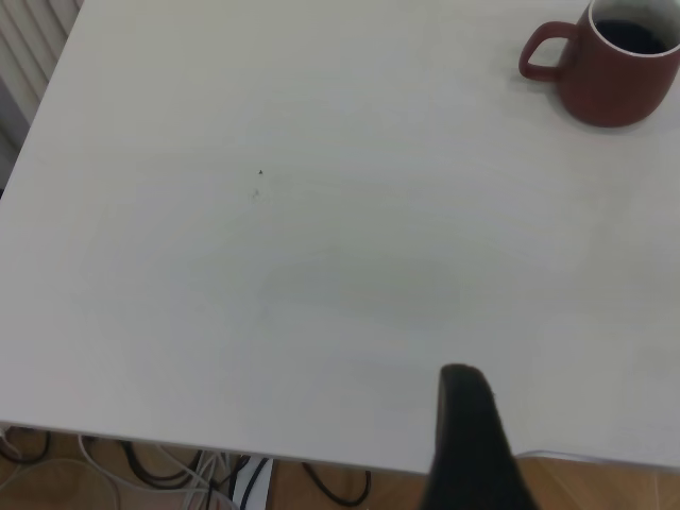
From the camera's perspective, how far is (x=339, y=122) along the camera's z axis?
58.6cm

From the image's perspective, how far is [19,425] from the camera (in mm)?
488

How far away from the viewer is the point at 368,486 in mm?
1530

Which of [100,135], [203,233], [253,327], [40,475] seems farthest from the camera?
[40,475]

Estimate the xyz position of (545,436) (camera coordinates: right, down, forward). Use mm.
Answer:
(140, 123, 464)

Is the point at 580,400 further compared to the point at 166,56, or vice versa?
the point at 166,56

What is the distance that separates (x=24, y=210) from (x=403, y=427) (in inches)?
14.45

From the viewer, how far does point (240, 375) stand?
0.493 m

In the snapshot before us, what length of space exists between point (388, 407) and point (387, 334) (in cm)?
5.6

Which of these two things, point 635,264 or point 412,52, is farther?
point 412,52

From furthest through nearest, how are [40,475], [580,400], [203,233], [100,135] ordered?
[40,475] > [100,135] > [203,233] > [580,400]

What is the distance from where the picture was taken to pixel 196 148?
58.2 centimetres

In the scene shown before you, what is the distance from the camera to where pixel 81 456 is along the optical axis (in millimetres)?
1526

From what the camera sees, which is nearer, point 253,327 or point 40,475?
point 253,327

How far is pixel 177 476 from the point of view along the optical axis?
60.98 inches

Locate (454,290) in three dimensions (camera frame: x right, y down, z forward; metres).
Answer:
(0.084, 0.022, 0.513)

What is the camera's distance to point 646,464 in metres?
0.454

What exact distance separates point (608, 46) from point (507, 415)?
0.292 meters

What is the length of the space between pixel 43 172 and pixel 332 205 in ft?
0.845

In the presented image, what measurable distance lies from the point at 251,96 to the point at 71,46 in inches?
7.52

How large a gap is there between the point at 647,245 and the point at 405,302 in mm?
198

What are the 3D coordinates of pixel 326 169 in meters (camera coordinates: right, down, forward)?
(-0.018, -0.081, 0.566)

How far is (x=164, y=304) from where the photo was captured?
20.48 inches
